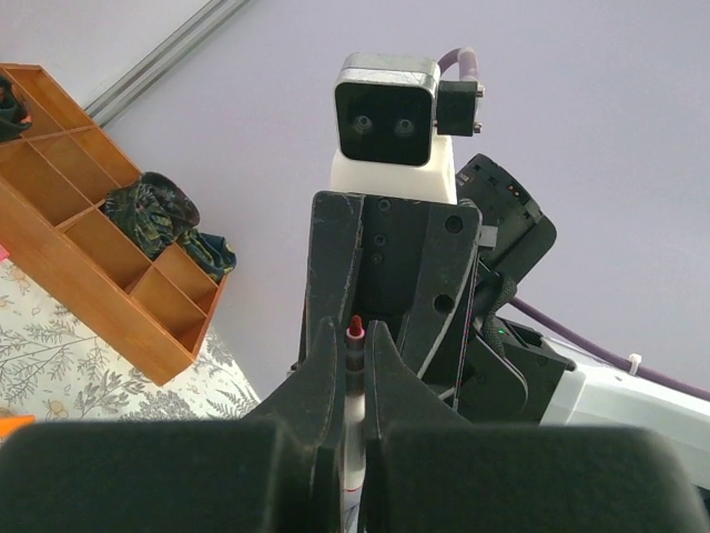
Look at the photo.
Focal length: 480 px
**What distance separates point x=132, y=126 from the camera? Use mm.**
Somewhere near 780 mm.

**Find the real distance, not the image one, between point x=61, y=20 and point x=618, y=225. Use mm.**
Estimated: 776 mm.

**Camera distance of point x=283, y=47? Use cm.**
I'd estimate 73.4 cm.

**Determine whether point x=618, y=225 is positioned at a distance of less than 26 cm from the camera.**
no

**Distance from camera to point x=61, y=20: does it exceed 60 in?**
no

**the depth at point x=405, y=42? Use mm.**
Roughly 697 mm.

